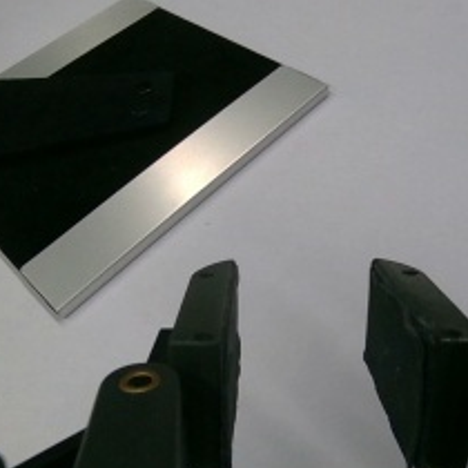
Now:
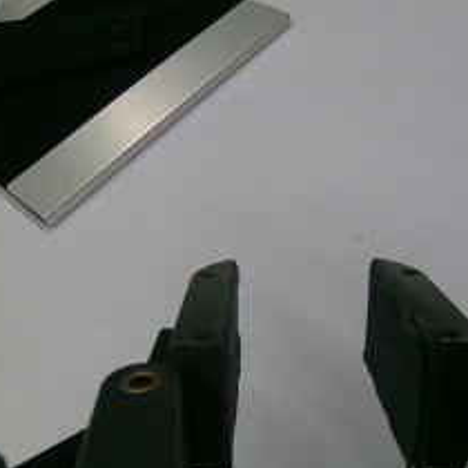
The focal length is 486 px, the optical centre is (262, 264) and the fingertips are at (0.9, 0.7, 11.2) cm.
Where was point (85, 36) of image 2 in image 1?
[112, 101]
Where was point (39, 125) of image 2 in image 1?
[58, 200]
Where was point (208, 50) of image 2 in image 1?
[239, 122]
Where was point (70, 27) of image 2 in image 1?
[96, 89]
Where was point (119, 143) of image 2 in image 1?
[139, 227]
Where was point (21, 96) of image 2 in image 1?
[42, 165]
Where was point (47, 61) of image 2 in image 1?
[71, 127]
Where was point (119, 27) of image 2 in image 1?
[148, 92]
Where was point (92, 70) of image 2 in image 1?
[117, 139]
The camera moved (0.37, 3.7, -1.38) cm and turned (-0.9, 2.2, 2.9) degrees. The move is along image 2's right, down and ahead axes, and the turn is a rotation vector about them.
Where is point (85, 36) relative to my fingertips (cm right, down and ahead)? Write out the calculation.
In image 1: (112, 101)
Lens distortion: small
Without the rotation = (112, 101) rotated by (0.9, -2.2, -2.9) degrees = (82, 99)
Shift in y = 99 - 36 = 63 px
Pixels from centre = 99 - 264 = -165 px
Depth = (focal length · move down - pixels from centre · move ahead) / shift = (486 · 3.7 - (-165) · (-1.38)) / 63 = (1798.2 - 227.7) / 63 = 1570.5 / 63 = 24.9 cm
Right of the camera = (x - centre x) · depth / focal length = (85 - 262) · 24.9 / 486 = -9.1 cm
Down from the camera = (y - centre y) · depth / focal length = (36 - 264) · 24.9 / 486 = -11.7 cm
Offset = (right, down, depth) - fingertips = (-9.1, -11.7, 24.9) - (0.9, 0.7, 11.2) = (-10.0, -12.4, 13.7) cm
Between the fingers? no
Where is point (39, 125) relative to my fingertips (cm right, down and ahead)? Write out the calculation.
In image 1: (58, 200)
Lens distortion: small
Without the rotation = (58, 200) rotated by (0.9, -2.2, -2.9) degrees = (32, 202)
Shift in y = 202 - 125 = 77 px
Pixels from centre = 202 - 264 = -62 px
Depth = (focal length · move down - pixels from centre · move ahead) / shift = (486 · 3.7 - (-62) · (-1.38)) / 77 = (1798.2 - 85.56) / 77 = 1712.64 / 77 = 22.2 cm
Right of the camera = (x - centre x) · depth / focal length = (39 - 262) · 22.2 / 486 = -10.2 cm
Down from the camera = (y - centre y) · depth / focal length = (125 - 264) · 22.2 / 486 = -6.3 cm
Offset = (right, down, depth) - fingertips = (-10.2, -6.3, 22.2) - (0.9, 0.7, 11.2) = (-11.1, -7.0, 11.0) cm
Between the fingers? no
